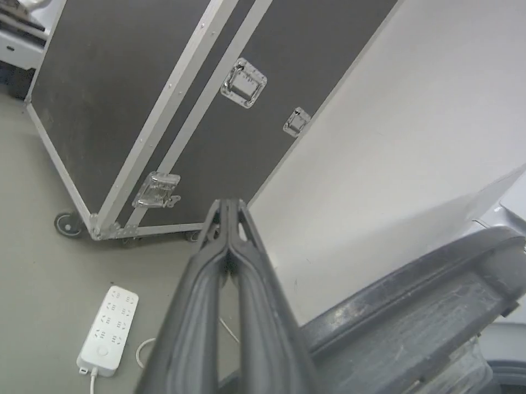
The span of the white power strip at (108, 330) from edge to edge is 9.4 cm.
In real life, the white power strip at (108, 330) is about 23.3 cm long.
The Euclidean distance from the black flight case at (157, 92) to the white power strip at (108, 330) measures 62.4 cm.
